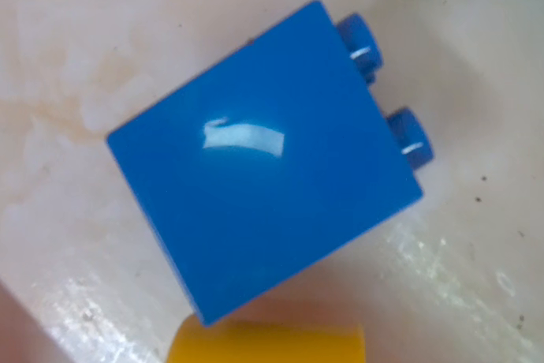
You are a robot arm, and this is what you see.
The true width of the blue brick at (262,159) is 38 mm.
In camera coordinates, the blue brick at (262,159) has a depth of 81 mm.
